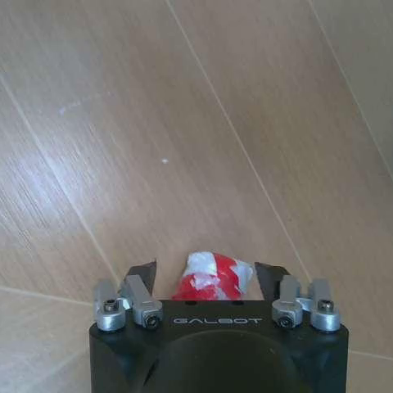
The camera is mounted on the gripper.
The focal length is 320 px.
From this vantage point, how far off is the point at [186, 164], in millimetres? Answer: Around 258 millimetres
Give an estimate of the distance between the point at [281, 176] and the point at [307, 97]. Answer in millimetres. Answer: Around 80 millimetres
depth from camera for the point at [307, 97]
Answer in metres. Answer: Around 0.297 metres
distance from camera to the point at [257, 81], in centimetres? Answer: Around 28.1 centimetres
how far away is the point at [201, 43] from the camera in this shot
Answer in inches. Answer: Around 10.5 inches
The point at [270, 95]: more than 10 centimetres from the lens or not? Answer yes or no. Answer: Yes
